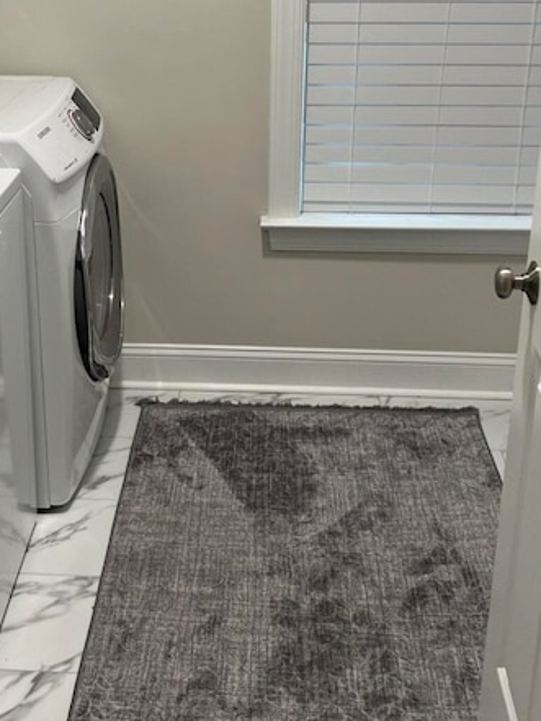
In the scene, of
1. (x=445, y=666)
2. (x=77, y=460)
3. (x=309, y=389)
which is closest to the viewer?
(x=445, y=666)

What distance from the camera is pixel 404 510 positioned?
2.75m

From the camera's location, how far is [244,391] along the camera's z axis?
328 centimetres

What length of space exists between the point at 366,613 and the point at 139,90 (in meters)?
1.49

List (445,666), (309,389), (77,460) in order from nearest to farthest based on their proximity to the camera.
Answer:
(445,666), (77,460), (309,389)

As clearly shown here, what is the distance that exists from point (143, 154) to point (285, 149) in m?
0.40

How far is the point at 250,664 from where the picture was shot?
88.4 inches

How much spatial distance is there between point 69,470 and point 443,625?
948 millimetres

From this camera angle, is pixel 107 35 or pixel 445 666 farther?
pixel 107 35

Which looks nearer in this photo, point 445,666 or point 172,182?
point 445,666

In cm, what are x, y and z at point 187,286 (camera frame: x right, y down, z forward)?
(-25, -22, 316)

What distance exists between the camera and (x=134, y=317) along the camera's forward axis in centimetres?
320

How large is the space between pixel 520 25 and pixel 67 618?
1.89 meters

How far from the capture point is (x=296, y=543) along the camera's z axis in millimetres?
2616

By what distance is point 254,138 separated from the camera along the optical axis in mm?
2961

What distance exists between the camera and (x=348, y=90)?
9.61 ft

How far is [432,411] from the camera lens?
10.5ft

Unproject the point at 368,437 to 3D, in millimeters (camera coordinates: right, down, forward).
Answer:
(273, 211, 3066)

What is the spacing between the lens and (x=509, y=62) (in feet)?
9.46

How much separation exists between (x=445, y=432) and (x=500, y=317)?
1.28ft

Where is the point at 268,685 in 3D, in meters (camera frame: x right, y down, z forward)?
(-0.01, 0.63, 2.19)

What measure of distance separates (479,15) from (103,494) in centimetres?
161

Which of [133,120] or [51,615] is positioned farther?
[133,120]
